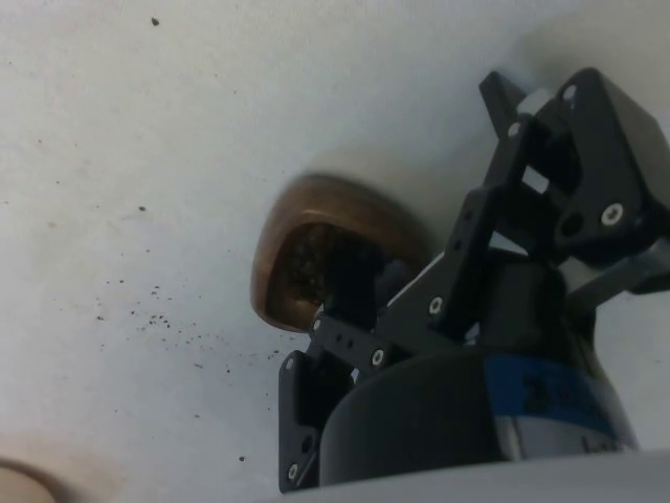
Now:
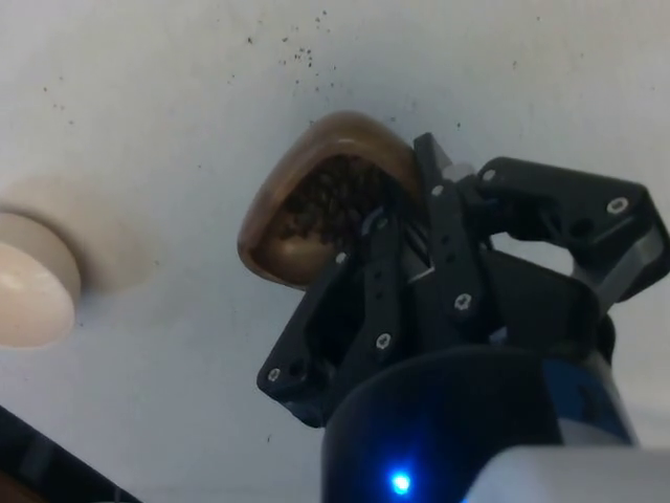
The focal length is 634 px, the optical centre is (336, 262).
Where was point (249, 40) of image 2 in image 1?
[99, 318]
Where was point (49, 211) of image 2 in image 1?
[8, 456]
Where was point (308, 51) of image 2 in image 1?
[160, 317]
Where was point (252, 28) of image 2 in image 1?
[96, 310]
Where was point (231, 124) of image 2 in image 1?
[123, 378]
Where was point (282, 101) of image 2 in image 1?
[159, 355]
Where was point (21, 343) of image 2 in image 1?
out of view
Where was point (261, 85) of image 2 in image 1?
[132, 347]
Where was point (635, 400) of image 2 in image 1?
out of view
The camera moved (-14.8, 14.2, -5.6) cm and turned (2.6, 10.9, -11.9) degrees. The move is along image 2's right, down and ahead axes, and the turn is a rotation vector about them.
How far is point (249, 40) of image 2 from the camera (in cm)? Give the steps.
Same point in image 1: (99, 318)
Lens distortion: small
Corrected for the turn = (99, 318) rotated by (-2.6, -10.9, 11.9) degrees = (-62, 285)
Parallax in x = -62 − 249 = -311 px
Pixels from centre = -62 − 336 = -398 px
Depth = (focal length × move right − pixels from centre × move ahead) ÷ parallax = (634 × (-14.8) − (-398) × (-5.6)) ÷ (-311) = (-9383.2 − 2228.8) ÷ (-311) = -11612 ÷ (-311) = 37.3 cm
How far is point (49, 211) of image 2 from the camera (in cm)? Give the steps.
Same point in image 1: (8, 456)
Lens distortion: small
Corrected for the turn = (8, 456) rotated by (-2.6, -10.9, 11.9) degrees = (-213, 420)
Parallax in x = -213 − 49 = -262 px
Pixels from centre = -213 − 336 = -549 px
Depth = (focal length × move right − pixels from centre × move ahead) ÷ parallax = (634 × (-14.8) − (-549) × (-5.6)) ÷ (-262) = (-9383.2 − 3074.4) ÷ (-262) = -12457.6 ÷ (-262) = 47.5 cm
